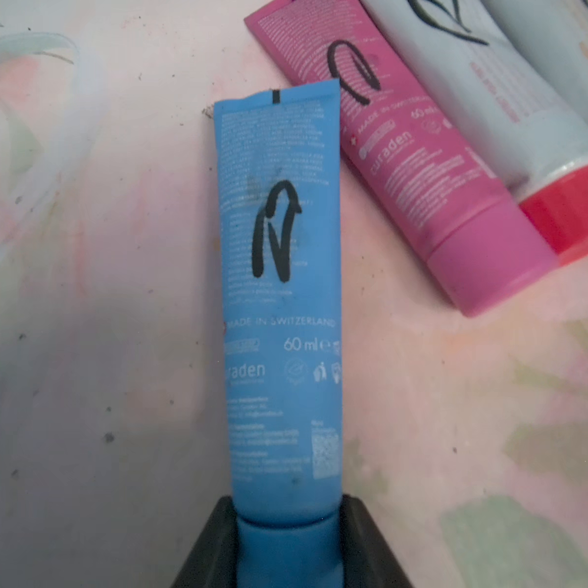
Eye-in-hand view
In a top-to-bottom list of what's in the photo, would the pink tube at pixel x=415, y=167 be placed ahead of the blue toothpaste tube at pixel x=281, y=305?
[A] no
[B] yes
[B] yes
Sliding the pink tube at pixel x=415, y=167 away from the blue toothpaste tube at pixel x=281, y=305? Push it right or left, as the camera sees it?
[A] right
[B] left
[A] right
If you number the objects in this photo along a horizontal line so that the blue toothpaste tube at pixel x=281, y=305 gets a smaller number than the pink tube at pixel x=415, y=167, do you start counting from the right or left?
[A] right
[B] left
[B] left
